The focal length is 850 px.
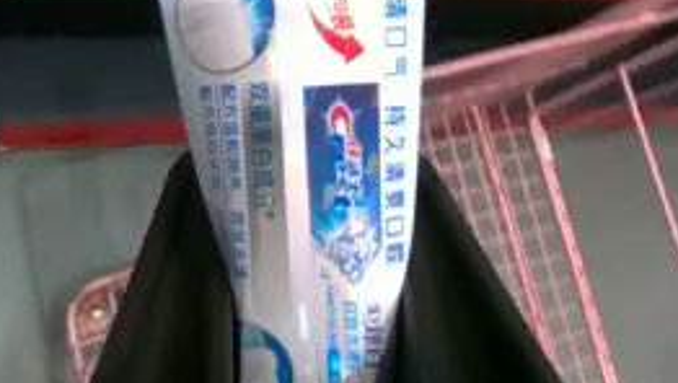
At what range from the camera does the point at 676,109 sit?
1.598 m

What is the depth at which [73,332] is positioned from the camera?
105.8 cm

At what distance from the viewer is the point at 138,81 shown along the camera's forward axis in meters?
1.168

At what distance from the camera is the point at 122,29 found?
111.9cm

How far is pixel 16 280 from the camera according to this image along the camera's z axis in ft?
3.780

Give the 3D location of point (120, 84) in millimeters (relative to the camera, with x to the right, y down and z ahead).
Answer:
(-313, -150, 1158)

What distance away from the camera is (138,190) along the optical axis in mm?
1239

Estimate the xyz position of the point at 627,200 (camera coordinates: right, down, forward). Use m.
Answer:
(0.518, 0.019, 1.645)

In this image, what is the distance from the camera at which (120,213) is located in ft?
4.019

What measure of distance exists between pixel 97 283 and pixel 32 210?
186mm

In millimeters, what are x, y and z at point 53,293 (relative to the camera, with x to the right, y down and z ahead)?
(-416, 149, 1169)

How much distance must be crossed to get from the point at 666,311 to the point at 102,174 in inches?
42.25

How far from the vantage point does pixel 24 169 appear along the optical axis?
3.873 ft

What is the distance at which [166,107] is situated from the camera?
1.174 meters
